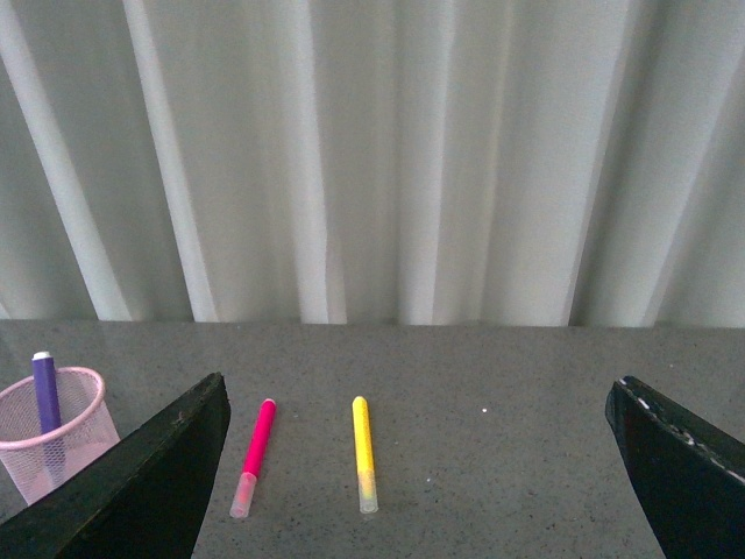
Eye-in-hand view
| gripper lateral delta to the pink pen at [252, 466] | left: 12.0 centimetres |
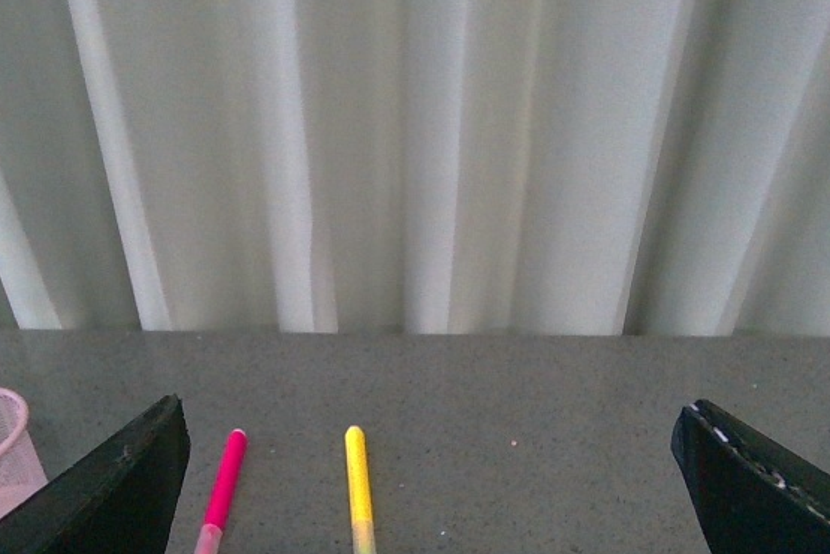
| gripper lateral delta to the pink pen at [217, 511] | left: 12.1 centimetres |
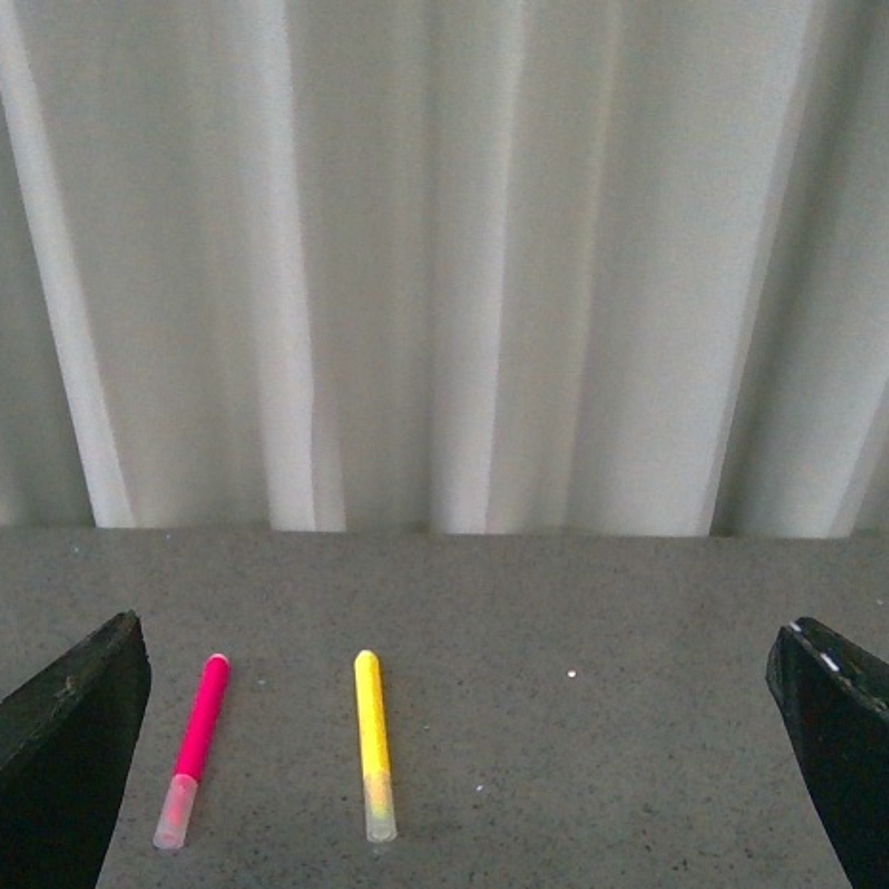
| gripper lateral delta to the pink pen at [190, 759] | left: 11.9 centimetres |
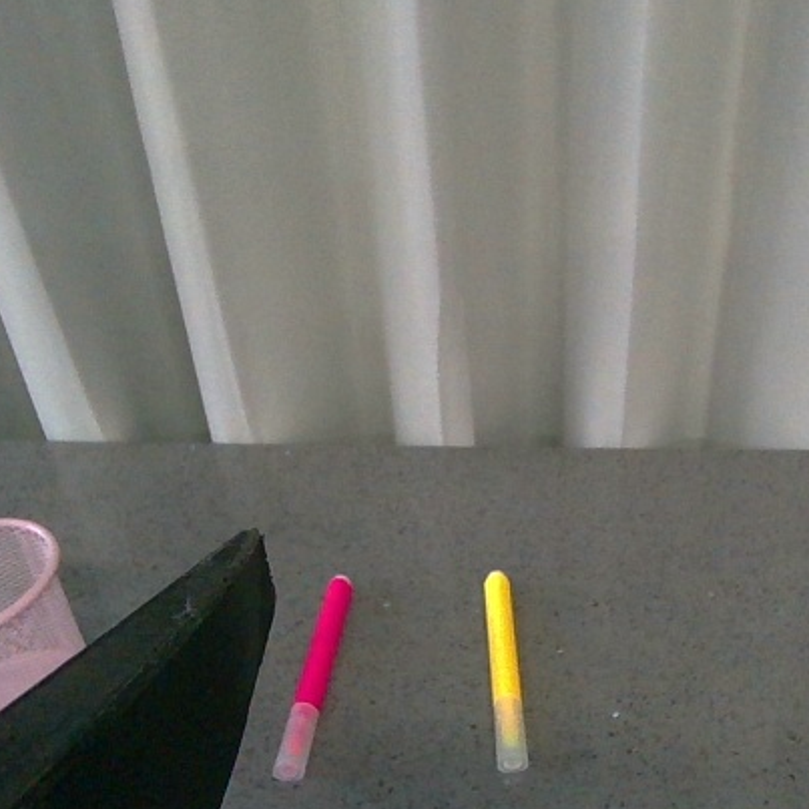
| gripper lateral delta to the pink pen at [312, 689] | left: 12.0 centimetres |
